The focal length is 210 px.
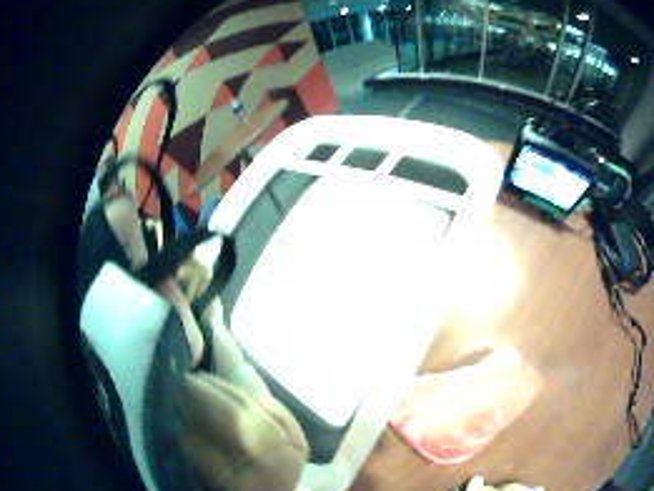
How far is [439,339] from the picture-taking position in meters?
0.194

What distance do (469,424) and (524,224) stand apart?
28.0cm

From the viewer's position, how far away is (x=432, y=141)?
0.189 m

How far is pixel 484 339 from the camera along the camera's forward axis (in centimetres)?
16.4

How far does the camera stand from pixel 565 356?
0.306 ft

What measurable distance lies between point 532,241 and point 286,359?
0.338 metres

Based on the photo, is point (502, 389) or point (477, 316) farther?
point (477, 316)

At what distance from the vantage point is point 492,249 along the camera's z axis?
210 mm

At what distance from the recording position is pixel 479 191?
0.456 ft

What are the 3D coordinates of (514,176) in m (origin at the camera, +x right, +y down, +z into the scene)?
(0.257, -0.114, 0.198)

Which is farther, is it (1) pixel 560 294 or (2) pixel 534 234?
(2) pixel 534 234

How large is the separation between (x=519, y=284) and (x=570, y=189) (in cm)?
16.3

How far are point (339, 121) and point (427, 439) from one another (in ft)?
1.324

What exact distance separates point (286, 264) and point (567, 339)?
1.141ft

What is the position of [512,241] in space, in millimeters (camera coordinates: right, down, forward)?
(246, -12, 198)

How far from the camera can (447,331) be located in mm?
193

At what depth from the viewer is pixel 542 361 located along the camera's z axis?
110mm

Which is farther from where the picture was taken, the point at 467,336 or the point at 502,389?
the point at 467,336

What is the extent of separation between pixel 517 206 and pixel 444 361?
0.854ft

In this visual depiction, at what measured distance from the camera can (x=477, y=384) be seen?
12.4cm

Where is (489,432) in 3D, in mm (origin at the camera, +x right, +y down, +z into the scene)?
(130, 175, 89)
